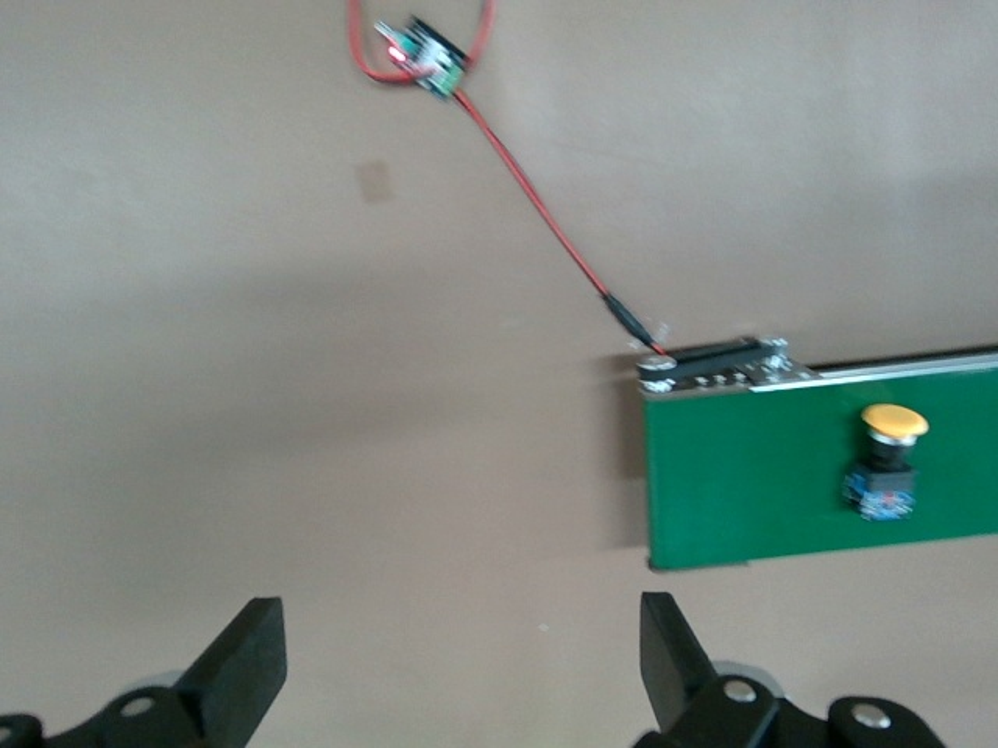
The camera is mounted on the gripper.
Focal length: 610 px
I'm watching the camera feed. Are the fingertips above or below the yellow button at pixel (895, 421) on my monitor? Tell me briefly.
In the shot, the fingertips are below the yellow button at pixel (895, 421).

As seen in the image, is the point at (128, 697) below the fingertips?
Yes.

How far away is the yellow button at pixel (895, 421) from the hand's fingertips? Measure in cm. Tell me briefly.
Approximately 41.2 centimeters.

